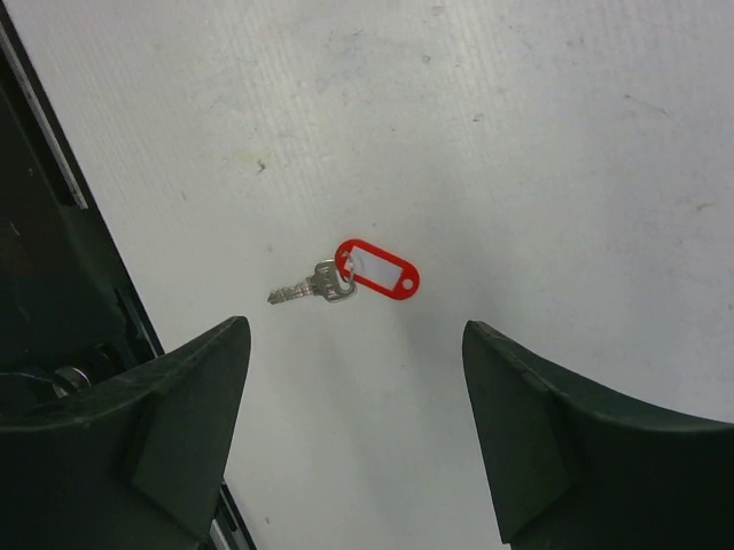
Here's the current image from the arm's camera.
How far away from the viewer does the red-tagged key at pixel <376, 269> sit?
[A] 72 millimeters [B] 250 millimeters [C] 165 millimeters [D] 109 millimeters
B
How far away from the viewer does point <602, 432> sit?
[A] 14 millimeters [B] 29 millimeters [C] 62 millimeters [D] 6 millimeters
C
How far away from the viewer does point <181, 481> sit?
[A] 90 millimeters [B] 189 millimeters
A
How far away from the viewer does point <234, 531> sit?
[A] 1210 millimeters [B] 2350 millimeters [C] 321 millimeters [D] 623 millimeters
C
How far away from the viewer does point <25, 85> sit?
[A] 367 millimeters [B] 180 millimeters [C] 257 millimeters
C
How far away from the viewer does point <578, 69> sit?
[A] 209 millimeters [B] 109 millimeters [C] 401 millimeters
A
